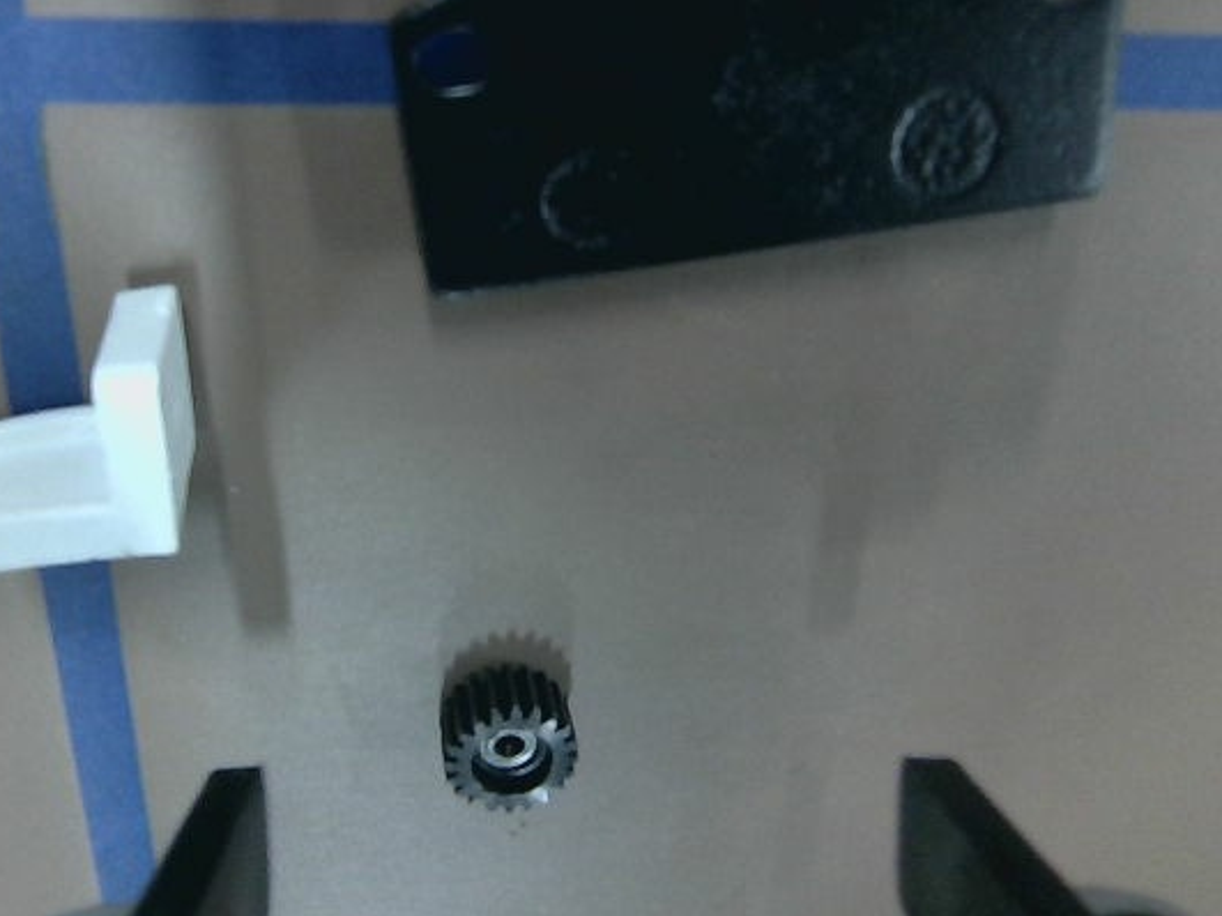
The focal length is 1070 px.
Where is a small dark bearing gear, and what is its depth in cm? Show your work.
Position in the image: (512, 749)
Endpoints: (509, 663), (509, 808)
Apparent span = 808 − 663 = 145 px
Physical span ≈ 2.3 cm
Distance = focal length × physical span ÷ apparent span = 1070 × 2.3 ÷ 145 = 17.0 cm
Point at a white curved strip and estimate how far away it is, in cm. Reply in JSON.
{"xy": [77, 484], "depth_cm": 13.1}
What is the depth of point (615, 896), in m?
0.201
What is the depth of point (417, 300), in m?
0.146
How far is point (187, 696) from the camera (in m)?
0.170
